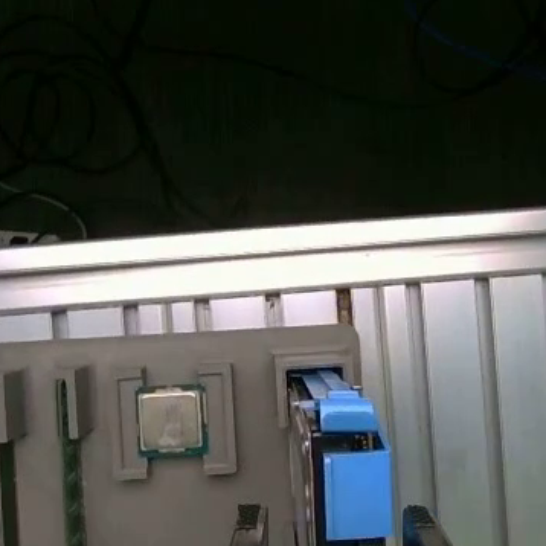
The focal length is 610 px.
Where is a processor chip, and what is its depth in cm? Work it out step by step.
Pixel: (170, 411)
Edge pixels: (170, 388), (173, 455)
Size in the image = √((173 - 170)² + (455 - 388)²) = 67 px
Real size ≈ 3.6 cm
Distance = focal length · real size / size in the image = 610 · 3.6 / 67 = 32.8 cm
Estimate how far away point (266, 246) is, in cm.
33.9
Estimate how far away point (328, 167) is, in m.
1.184
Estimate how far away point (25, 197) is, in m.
1.164
